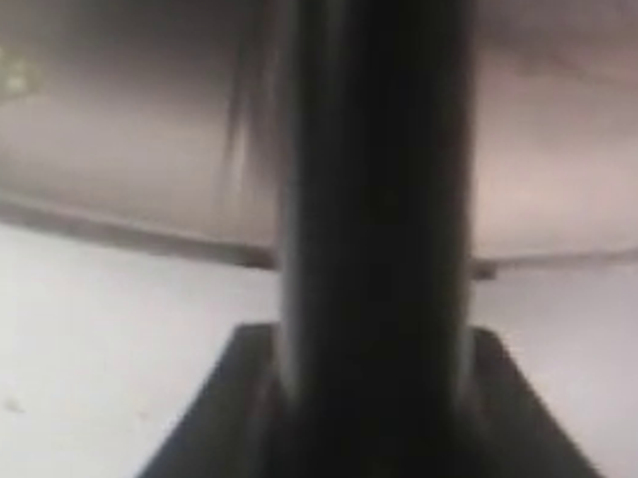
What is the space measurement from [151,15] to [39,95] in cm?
1.5

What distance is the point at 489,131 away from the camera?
0.124 m

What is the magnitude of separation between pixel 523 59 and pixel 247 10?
0.092 ft

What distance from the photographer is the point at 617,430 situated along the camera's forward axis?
15.4 centimetres

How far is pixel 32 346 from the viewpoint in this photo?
0.146 metres

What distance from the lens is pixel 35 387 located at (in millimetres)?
151

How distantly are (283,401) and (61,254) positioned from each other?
1.45 inches

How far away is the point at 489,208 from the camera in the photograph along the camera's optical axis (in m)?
0.130

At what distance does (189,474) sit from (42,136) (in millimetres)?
47

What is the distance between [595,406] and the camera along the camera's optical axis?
150 millimetres

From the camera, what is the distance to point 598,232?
0.131m

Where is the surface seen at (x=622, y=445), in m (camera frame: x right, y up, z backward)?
(0.039, -0.027, -0.155)

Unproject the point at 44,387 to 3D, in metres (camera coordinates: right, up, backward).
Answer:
(-0.034, -0.018, -0.151)

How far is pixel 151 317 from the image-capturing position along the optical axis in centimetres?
14.2

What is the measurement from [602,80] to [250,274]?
4.6cm

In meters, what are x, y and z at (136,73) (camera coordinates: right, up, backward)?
(-0.019, 0.017, -0.121)

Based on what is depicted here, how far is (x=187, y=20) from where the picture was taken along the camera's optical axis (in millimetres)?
117

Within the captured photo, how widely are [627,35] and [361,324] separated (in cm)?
3.9
